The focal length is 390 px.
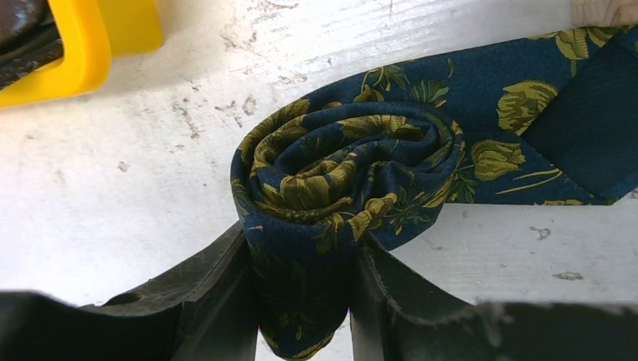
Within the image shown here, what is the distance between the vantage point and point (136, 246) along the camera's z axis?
261mm

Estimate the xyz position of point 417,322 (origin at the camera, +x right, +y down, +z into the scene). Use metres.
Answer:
(0.011, 0.015, 0.042)

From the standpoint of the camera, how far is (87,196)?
26.0 centimetres

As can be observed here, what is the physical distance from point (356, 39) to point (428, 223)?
8.3 cm

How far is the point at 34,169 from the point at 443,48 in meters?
0.275

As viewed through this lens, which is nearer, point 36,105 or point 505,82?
point 505,82

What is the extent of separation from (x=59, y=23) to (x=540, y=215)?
20.4 cm

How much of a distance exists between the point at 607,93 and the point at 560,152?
0.083 ft

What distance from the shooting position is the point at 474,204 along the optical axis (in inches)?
6.94

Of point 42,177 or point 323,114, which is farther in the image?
point 42,177

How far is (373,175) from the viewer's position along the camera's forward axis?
12.6 cm

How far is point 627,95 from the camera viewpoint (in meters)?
0.137

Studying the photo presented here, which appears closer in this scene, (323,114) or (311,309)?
(311,309)

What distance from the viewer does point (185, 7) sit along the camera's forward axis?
19.0 cm

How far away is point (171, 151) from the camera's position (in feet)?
0.733

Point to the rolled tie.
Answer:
(346,163)

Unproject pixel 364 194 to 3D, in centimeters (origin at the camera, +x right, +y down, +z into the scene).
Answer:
(1.4, 0.4, 12.2)

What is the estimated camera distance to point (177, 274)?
0.294ft
